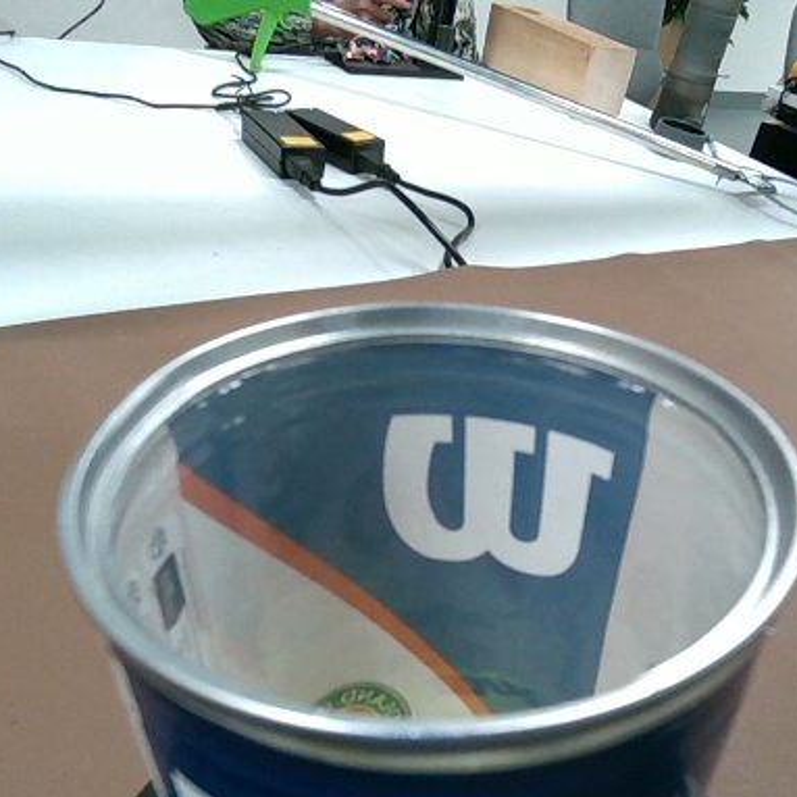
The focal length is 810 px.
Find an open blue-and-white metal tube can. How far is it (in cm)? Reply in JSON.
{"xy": [433, 687], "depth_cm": 15.2}
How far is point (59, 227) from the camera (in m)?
0.569
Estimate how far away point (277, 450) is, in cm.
12.3
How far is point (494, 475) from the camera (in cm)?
13.2
